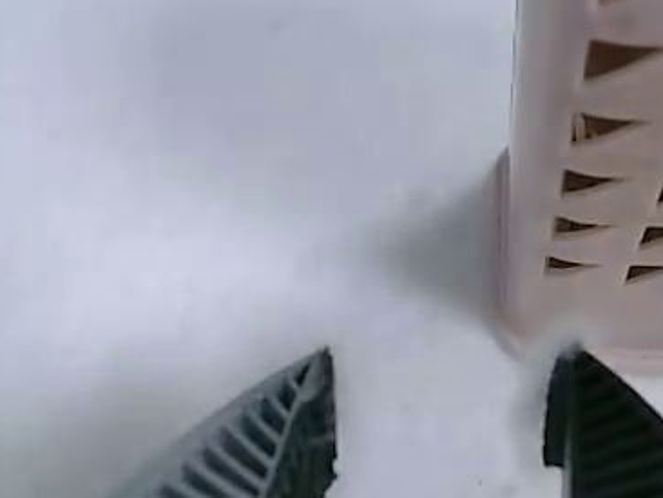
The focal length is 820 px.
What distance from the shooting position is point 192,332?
0.721ft

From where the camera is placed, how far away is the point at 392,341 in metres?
0.210

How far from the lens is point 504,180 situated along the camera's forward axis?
223 millimetres

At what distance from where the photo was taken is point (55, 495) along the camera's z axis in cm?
20.4

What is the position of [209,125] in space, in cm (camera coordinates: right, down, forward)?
(-3.8, -3.8, 25.4)

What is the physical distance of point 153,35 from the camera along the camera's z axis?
276 mm

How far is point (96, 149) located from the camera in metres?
0.255

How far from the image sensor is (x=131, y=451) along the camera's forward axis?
0.677 feet

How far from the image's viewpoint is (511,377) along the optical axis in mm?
200

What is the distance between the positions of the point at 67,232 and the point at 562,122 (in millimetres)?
166

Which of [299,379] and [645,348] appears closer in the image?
[299,379]

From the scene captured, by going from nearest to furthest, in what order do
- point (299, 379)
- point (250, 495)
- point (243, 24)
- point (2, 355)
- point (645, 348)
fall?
point (250, 495) < point (299, 379) < point (645, 348) < point (2, 355) < point (243, 24)

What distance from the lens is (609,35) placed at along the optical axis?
9.9 cm

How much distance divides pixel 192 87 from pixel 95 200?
1.87 inches

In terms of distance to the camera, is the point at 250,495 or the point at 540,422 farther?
the point at 540,422

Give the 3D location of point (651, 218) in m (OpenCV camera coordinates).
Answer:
(0.054, -0.005, 0.136)

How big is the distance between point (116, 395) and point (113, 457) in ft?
0.052

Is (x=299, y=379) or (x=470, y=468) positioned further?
(x=470, y=468)

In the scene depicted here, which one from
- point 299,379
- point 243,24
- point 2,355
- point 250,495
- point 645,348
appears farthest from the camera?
point 243,24

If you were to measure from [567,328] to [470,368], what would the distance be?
29mm

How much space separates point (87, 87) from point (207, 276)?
85 mm

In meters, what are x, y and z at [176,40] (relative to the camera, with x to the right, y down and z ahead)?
(-0.051, -0.069, 0.273)
